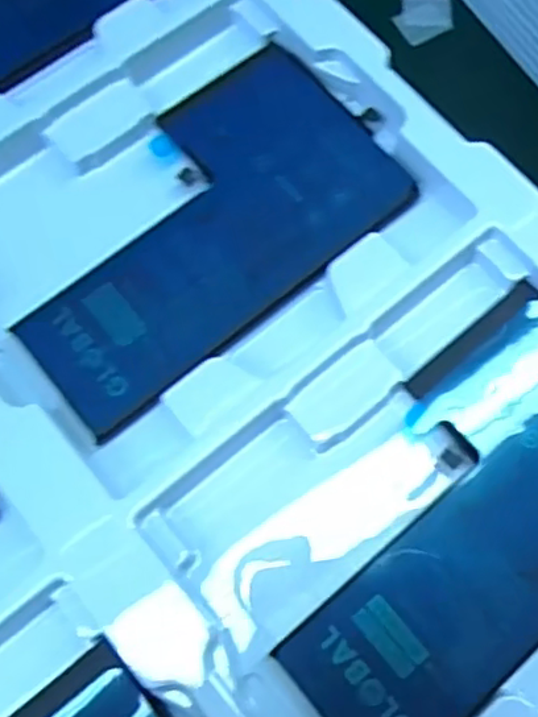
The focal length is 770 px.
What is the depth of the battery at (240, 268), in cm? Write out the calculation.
Endpoints: (39, 367), (358, 118)
Actual size: about 10.8 cm
Apparent size = sqrt((358 - 39)^2 + (367 - 118)^2) = 405 px
Distance = focal length * actual size / apparent size = 770 * 10.8 / 405 = 20.5 cm
